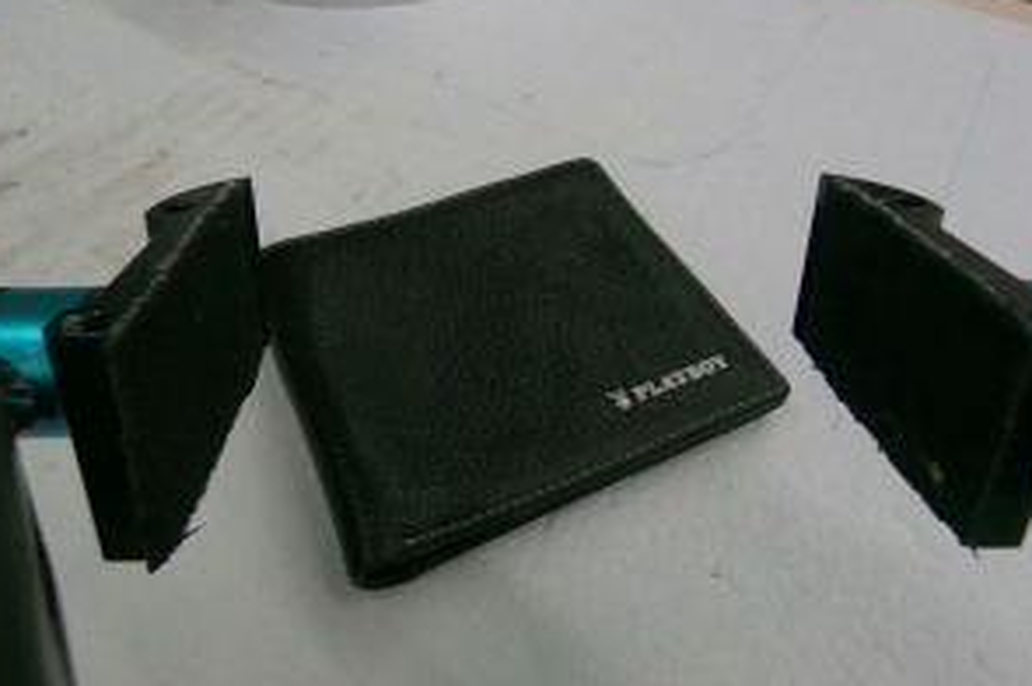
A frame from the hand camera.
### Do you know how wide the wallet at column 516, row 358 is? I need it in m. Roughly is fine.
0.11 metres

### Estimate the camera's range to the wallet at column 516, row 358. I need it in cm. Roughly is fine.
19 centimetres

